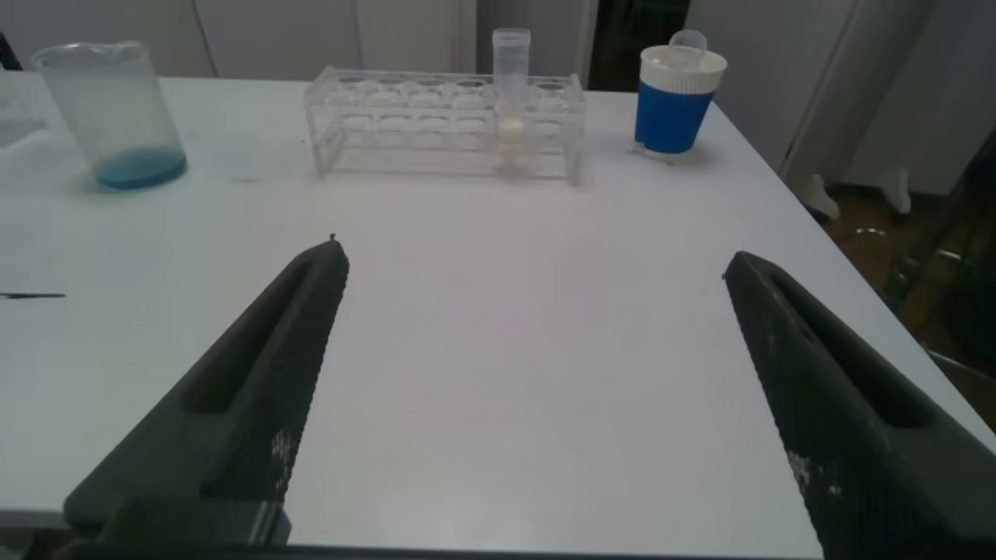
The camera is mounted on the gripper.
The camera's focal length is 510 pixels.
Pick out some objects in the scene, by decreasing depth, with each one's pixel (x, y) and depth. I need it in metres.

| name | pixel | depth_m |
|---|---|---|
| clear test tube rack | [358, 120] | 0.475 |
| blue and white cup | [673, 103] | 0.463 |
| clear plastic beaker | [109, 98] | 0.385 |

